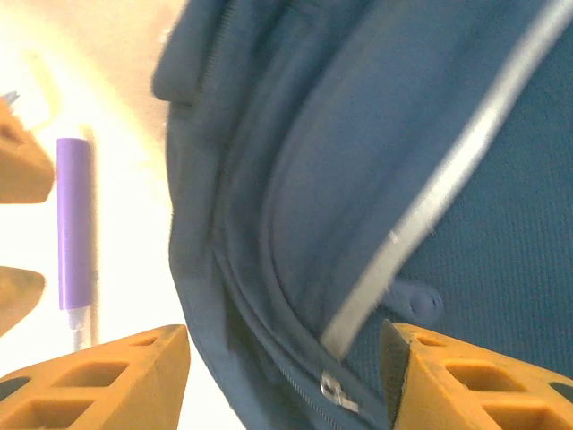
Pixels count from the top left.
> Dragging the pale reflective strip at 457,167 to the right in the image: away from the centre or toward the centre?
away from the centre
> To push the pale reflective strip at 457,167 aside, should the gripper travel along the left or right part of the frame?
right
